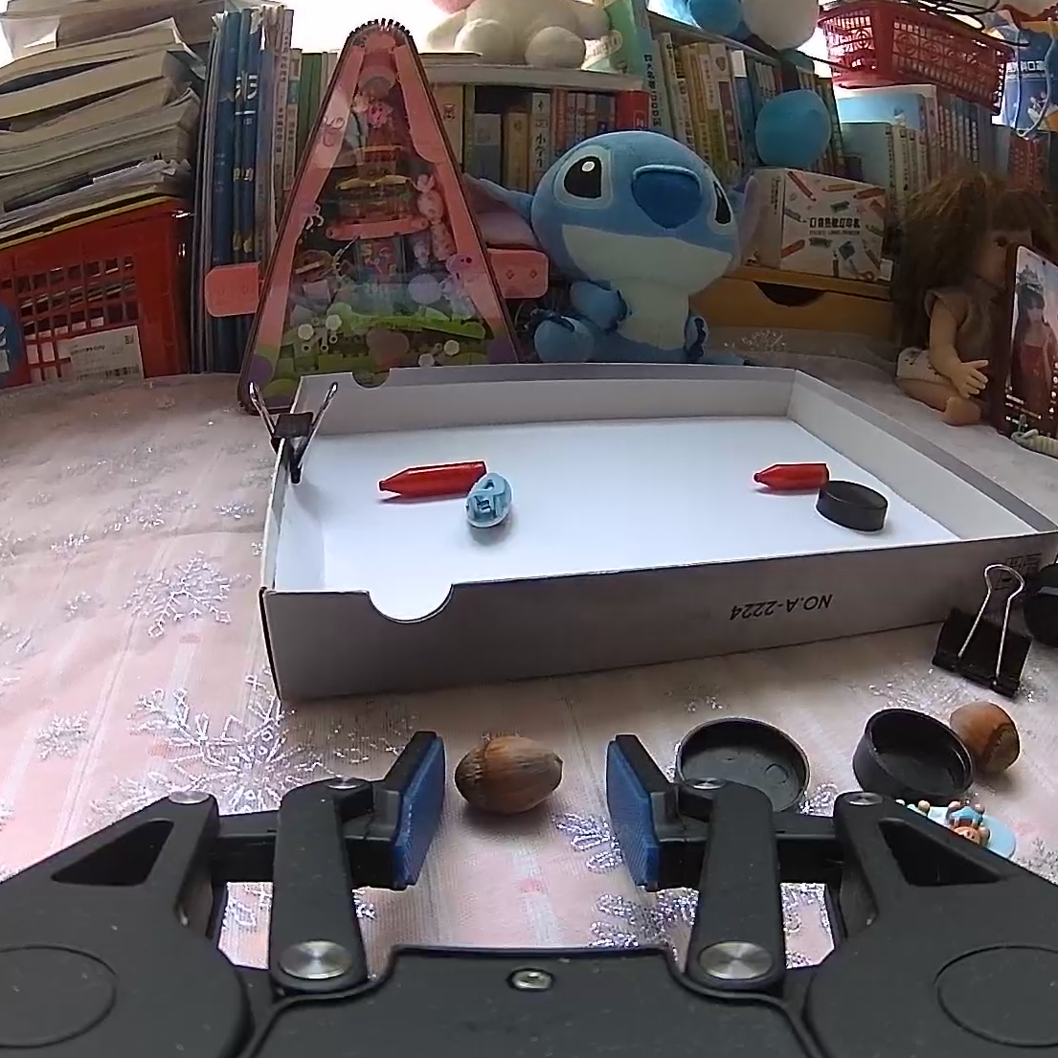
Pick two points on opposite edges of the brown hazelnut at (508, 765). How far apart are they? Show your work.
Physical size ≈ 1.8 cm
Edge pixels: (508, 735), (508, 816)
Apparent size = 816 - 735 = 81 px
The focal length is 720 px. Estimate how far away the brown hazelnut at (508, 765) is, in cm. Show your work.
Depth = focal length · physical size / apparent size = 720 · 1.8 / 81 = 16.0 cm
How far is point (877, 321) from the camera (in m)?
0.578
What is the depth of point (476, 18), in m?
0.485
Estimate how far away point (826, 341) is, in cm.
56.9
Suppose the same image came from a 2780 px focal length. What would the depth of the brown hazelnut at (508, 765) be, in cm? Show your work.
Depth = focal length · physical size / apparent size = 2780 · 1.8 / 81 = 61.8 cm
